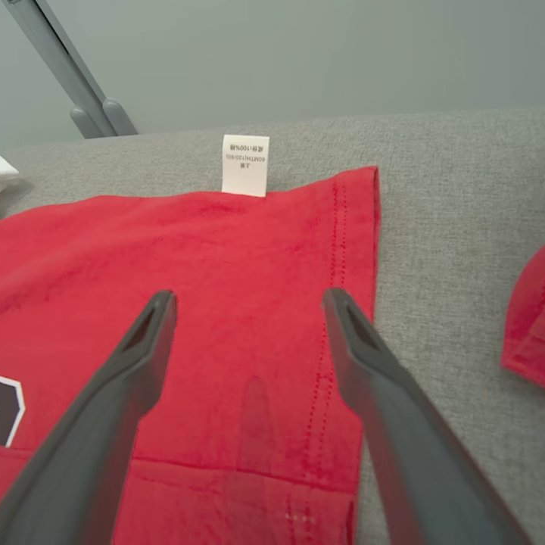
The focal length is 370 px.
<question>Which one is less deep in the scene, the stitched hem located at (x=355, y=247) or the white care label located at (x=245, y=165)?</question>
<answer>The stitched hem is nearer the lens.</answer>
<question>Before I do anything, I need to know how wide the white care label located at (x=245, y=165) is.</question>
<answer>23 millimetres or so.</answer>
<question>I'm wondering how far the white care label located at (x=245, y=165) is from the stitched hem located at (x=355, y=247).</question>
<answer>73 millimetres or so.</answer>
